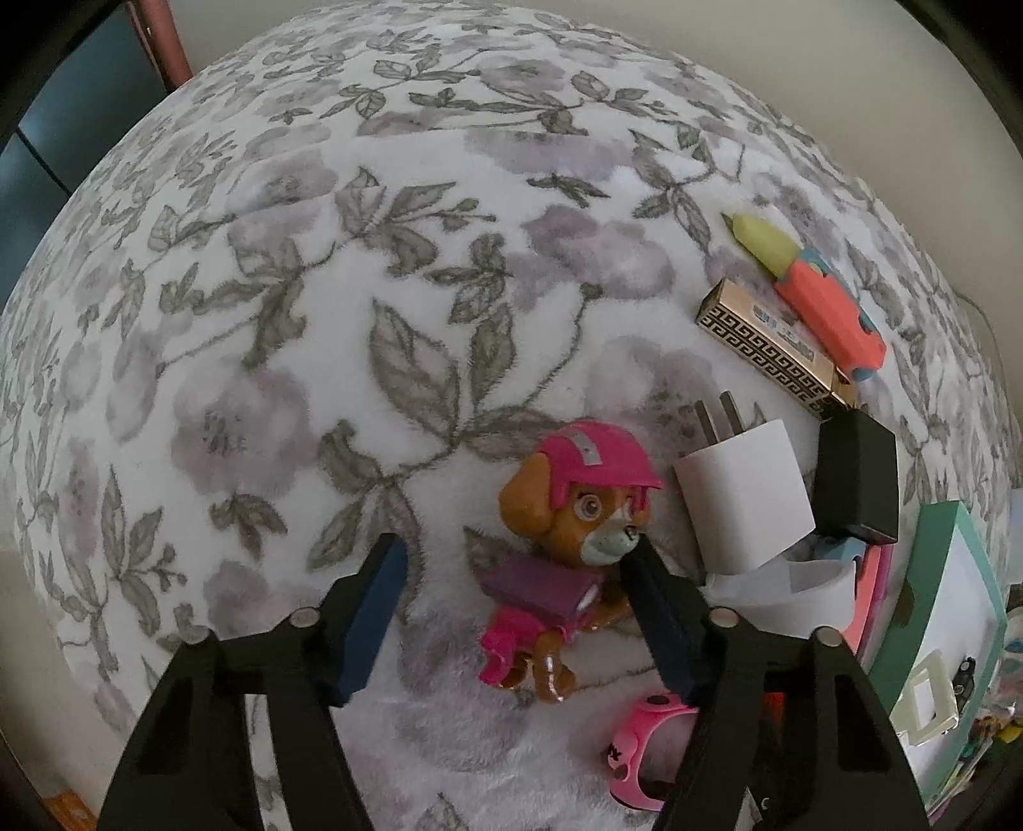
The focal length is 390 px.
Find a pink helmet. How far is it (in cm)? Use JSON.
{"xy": [598, 454], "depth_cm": 9.7}
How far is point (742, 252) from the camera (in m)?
0.15
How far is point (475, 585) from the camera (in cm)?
11.8
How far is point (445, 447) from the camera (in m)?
0.13
